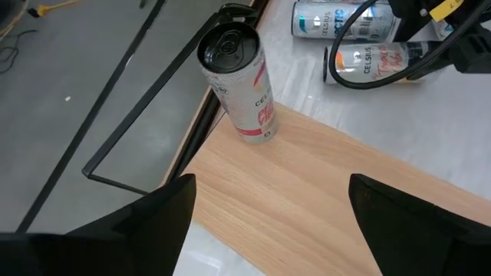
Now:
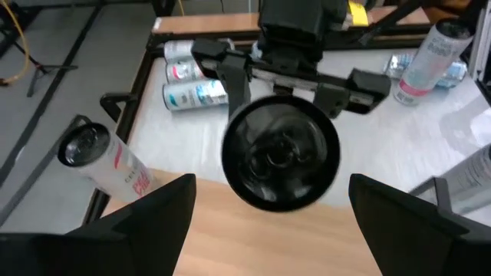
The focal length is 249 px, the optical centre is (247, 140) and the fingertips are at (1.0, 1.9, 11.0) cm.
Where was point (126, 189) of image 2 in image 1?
[251, 113]
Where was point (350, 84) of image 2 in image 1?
out of view
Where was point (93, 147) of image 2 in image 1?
[238, 53]
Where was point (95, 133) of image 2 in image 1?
[240, 37]
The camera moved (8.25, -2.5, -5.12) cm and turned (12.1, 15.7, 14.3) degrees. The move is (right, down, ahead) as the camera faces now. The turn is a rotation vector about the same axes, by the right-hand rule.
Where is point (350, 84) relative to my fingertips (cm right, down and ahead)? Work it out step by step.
Same point in image 1: out of view, so can't triangulate
Depth by eye ≈ 22.0 cm
Right of the camera = (x - centre x) · depth / focal length = (350 - 247) · 22.0 / 249 = 9.1 cm
Down from the camera = (y - centre y) · depth / focal length = (84 - 140) · 22.0 / 249 = -4.9 cm
From the fingertips = (right, down, depth) - fingertips = (9.1, -4.9, 22.0) - (1.0, 1.9, 11.0) = (8.1, -6.8, 11.0) cm
Between the fingers? no
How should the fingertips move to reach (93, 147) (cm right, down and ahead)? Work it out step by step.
Same point in image 1: (238, 53)
Lens distortion: small
Without the rotation = (238, 53) rotated by (-12.1, -15.7, -14.3) degrees = (154, 119)
Disparity in x = 154 - 93 = 61 px
Pixels from centre = 154 - 247 = -93 px
Depth = (focal length · move right - pixels from centre · move ahead) / disparity = (249 · 8.25 - (-93) · (-5.12)) / 61 = (2054.25 - 476.16) / 61 = 1578.09 / 61 = 25.9 cm
Right of the camera = (x - centre x) · depth / focal length = (93 - 247) · 25.9 / 249 = -16.0 cm
Down from the camera = (y - centre y) · depth / focal length = (147 - 140) · 25.9 / 249 = 0.7 cm
From the fingertips = (right, down, depth) - fingertips = (-16.0, 0.7, 25.9) - (1.0, 1.9, 11.0) = (-17.0, -1.2, 14.9) cm
Between the fingers? no
